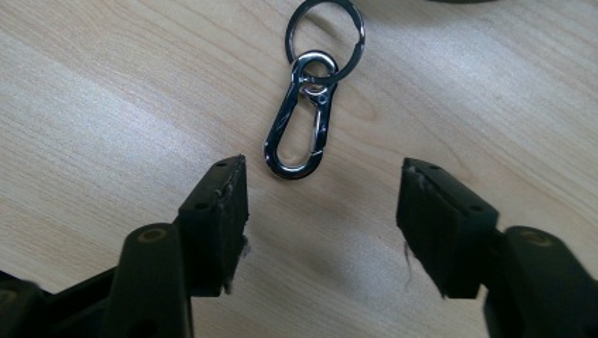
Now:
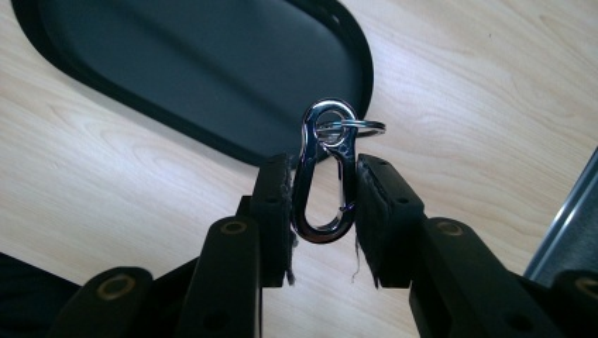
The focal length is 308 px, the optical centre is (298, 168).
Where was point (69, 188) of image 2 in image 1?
out of view
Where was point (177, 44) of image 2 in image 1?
out of view
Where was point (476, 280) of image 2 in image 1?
on the gripper
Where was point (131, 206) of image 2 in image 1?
[84, 83]
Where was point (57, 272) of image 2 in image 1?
out of view
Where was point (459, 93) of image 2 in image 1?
out of view
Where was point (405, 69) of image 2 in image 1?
out of view
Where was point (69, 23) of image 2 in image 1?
out of view
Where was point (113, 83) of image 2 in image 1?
out of view
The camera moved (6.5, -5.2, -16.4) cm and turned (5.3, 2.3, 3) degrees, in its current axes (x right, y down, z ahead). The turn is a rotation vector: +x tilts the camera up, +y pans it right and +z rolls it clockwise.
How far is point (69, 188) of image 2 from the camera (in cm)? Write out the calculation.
Same point in image 1: out of view, so can't triangulate
Depth ≈ 27.4 cm
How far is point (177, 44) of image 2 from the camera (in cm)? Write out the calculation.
Same point in image 1: out of view, so can't triangulate
Depth ≈ 26.7 cm
